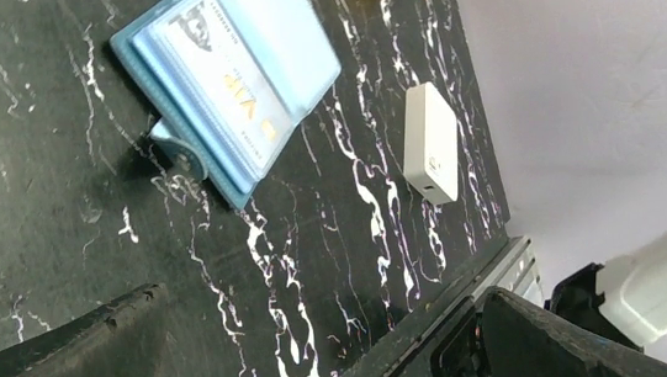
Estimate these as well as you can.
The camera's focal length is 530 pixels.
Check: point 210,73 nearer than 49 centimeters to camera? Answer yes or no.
yes
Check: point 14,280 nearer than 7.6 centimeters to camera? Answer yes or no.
no
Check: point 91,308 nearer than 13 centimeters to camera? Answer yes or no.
no
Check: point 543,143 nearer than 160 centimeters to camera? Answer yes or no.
yes
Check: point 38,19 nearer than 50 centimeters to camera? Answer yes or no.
yes
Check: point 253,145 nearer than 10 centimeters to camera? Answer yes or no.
no
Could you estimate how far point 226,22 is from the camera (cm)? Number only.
30
